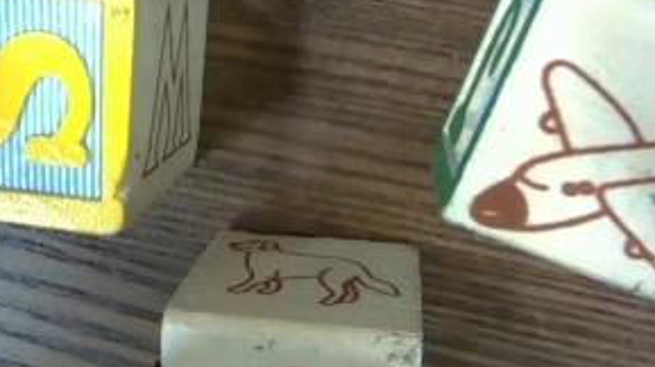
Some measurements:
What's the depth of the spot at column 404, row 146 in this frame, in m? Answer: 0.107 m from the camera.
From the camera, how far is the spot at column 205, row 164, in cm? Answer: Maybe 11.1 cm.
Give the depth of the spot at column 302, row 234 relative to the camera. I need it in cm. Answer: 11.2 cm or so.
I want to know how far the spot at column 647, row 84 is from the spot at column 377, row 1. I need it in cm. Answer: Roughly 4.1 cm in a straight line.
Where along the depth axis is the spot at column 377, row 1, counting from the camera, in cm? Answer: The depth is 10.1 cm.
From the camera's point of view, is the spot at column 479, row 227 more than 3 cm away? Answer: yes
